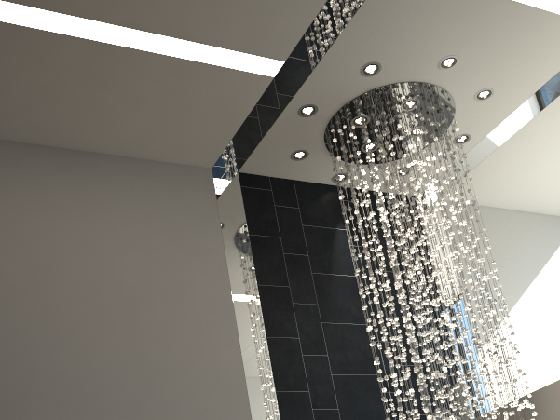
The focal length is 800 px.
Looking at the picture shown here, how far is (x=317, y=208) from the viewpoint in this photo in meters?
8.82

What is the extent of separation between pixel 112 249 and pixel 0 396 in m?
1.76

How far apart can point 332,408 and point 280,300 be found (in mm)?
1189

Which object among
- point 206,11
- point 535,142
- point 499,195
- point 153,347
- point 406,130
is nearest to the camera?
point 206,11

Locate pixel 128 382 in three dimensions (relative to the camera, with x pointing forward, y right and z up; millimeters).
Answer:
(6752, -1308, -1463)

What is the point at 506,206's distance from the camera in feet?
33.6

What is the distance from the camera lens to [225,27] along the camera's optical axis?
676cm

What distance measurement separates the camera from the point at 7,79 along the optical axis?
6821 mm

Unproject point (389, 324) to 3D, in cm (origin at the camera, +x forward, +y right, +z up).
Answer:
(706, 96, -100)

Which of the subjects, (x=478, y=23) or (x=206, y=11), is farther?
(x=478, y=23)

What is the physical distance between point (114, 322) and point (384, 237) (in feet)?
9.47

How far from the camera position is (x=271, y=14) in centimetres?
673

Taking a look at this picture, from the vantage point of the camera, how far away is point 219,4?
654cm

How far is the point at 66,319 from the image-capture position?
268 inches

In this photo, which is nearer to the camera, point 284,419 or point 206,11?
point 206,11

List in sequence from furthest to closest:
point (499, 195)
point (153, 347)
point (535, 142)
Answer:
1. point (499, 195)
2. point (535, 142)
3. point (153, 347)

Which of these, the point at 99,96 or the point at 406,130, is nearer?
the point at 99,96

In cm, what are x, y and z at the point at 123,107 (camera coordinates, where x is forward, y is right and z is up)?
(737, -137, 87)

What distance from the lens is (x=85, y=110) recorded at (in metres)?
7.31

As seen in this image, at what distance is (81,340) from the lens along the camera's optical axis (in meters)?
6.76

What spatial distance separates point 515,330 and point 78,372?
5205 millimetres

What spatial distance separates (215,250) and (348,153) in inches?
69.9

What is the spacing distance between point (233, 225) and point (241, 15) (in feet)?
7.26
